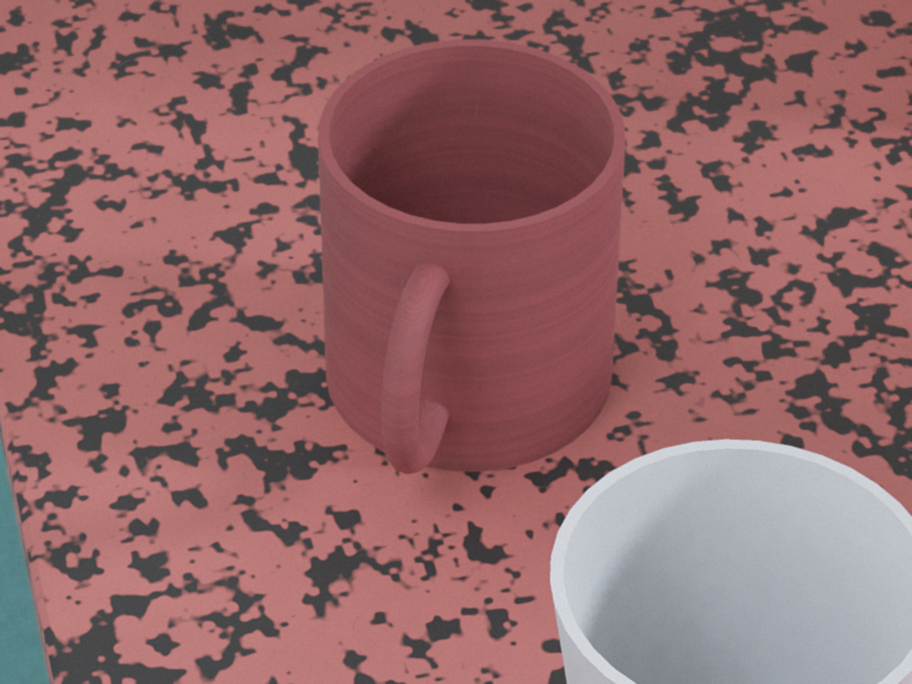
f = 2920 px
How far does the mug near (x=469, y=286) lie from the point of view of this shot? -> About 0.778 meters.
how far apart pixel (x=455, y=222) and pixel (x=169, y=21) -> About 0.165 meters.
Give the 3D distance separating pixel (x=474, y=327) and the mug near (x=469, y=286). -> About 0.015 meters.
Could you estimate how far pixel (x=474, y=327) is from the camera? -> About 0.788 meters.
